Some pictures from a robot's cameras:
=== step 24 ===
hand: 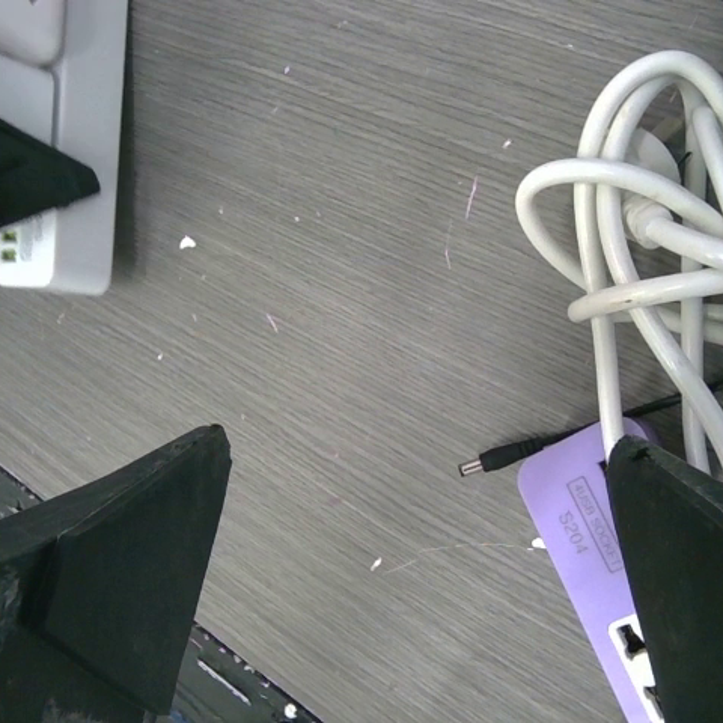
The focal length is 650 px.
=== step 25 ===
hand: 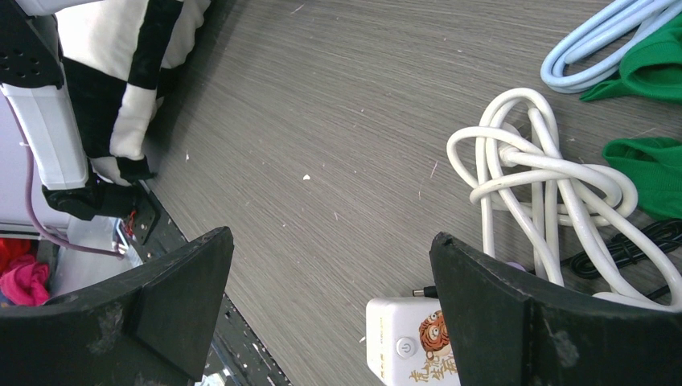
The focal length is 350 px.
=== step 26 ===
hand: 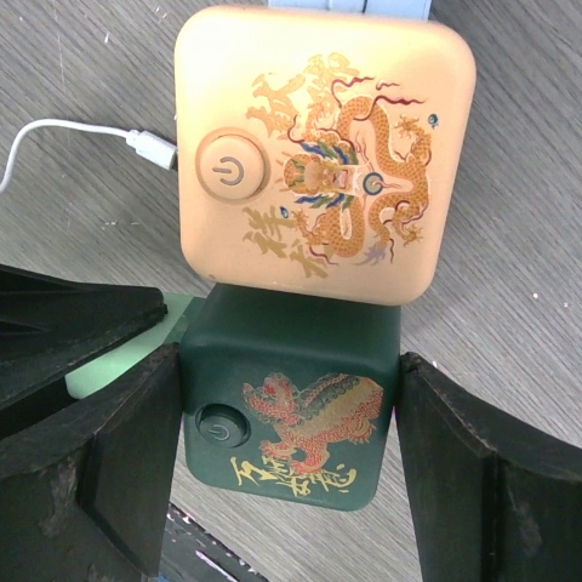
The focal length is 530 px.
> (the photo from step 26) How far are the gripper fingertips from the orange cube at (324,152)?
2.7 inches
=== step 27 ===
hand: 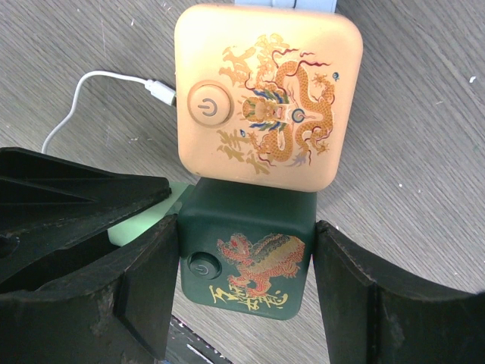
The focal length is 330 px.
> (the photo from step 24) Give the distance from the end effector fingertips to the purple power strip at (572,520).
3.8 inches
